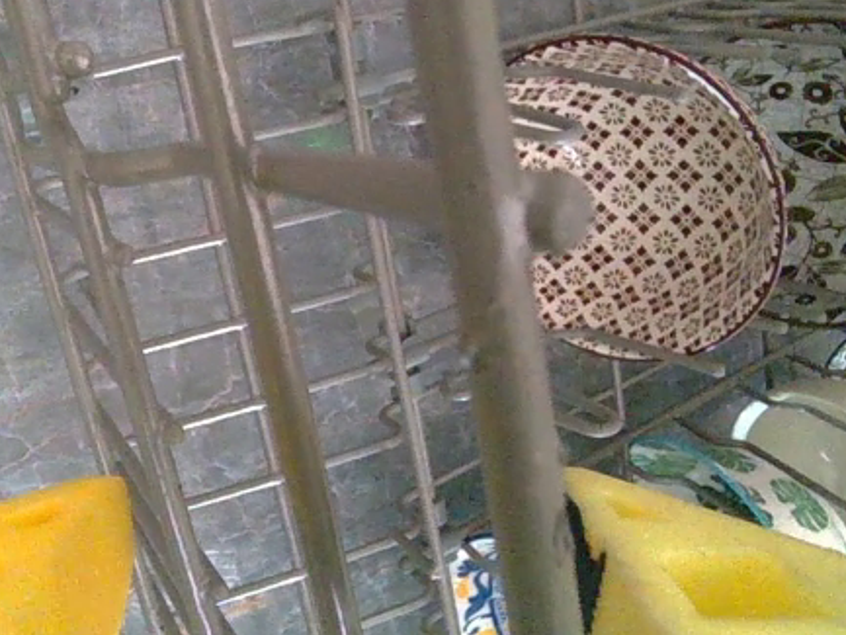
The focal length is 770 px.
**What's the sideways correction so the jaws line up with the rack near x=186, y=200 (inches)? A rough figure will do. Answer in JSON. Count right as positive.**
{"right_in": -2}

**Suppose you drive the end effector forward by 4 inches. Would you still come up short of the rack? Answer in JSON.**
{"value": true}

